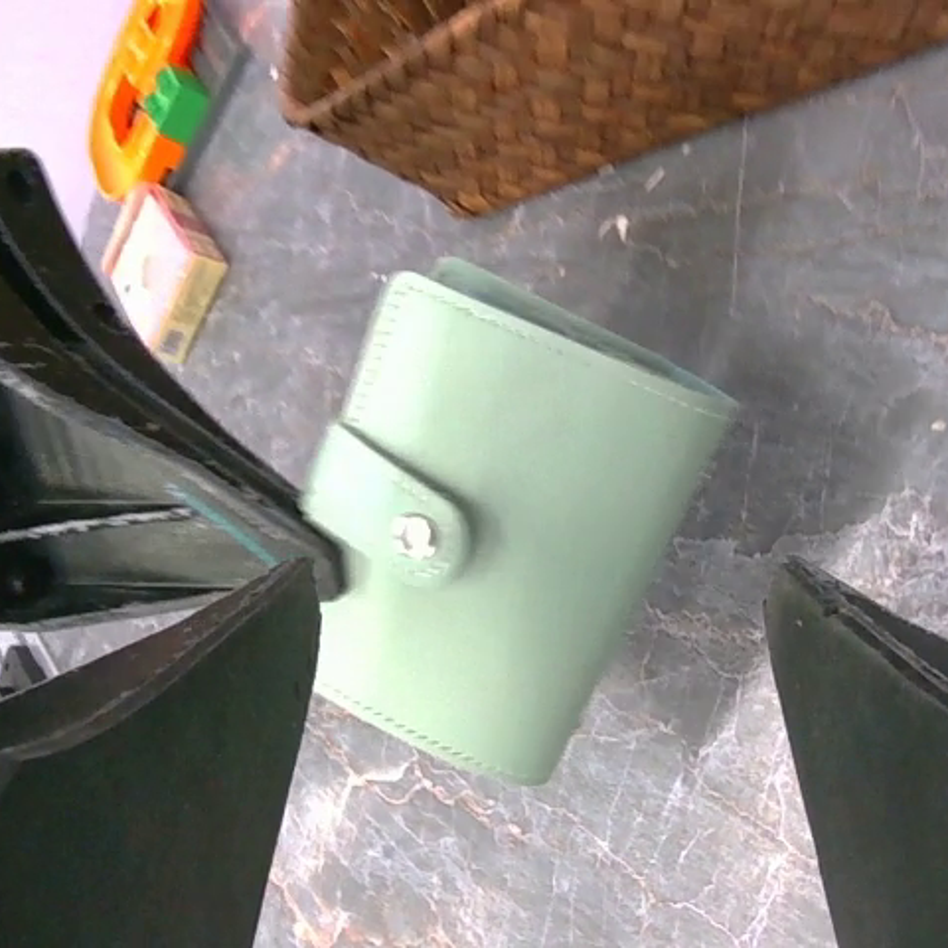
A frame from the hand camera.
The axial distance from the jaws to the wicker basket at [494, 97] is 15.8 centimeters.
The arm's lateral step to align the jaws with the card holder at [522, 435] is 0.4 centimeters to the left.
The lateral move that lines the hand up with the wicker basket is 1.5 centimeters to the left.
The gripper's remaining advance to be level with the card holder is 3.9 centimeters.
